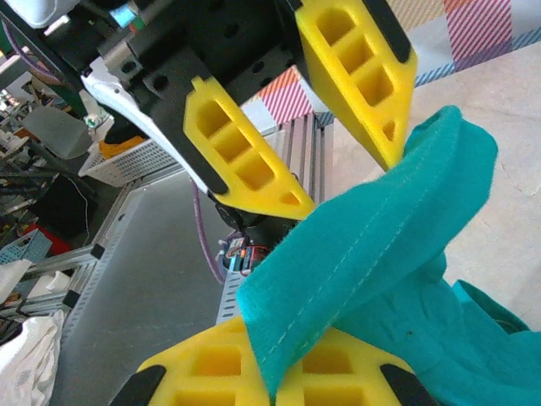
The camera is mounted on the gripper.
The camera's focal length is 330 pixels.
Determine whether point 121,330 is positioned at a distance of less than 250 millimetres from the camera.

Nope.

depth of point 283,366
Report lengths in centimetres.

Roughly 6.0 centimetres.

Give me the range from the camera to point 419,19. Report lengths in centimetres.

Roughly 53.8 centimetres.

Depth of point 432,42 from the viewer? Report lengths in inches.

Roughly 22.1 inches.

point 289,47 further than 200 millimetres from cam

Nope.

